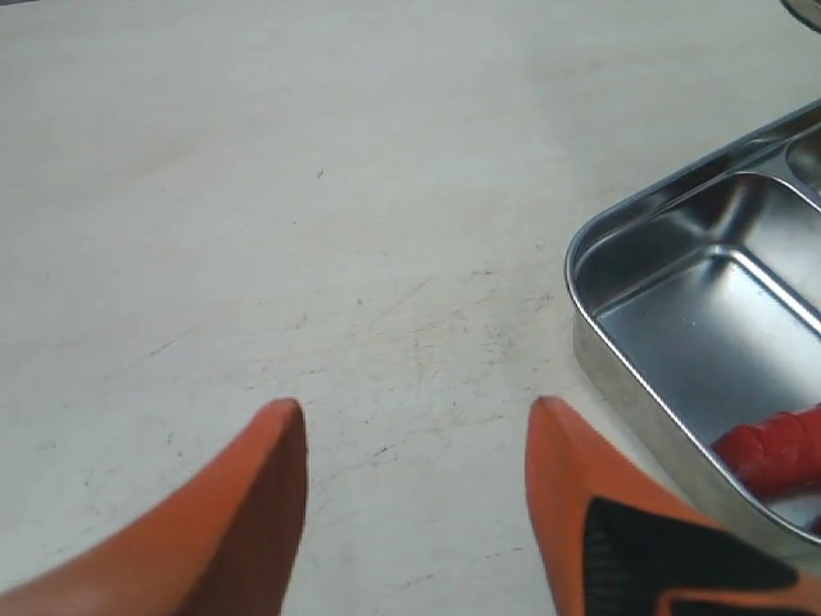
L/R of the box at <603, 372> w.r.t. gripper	right
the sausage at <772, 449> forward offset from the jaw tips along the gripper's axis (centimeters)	10.0
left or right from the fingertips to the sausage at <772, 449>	right
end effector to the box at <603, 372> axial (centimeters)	13.4
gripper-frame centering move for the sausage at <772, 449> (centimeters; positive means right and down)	[13.5, 7.1]
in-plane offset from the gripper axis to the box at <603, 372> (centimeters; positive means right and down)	[8.0, 5.8]
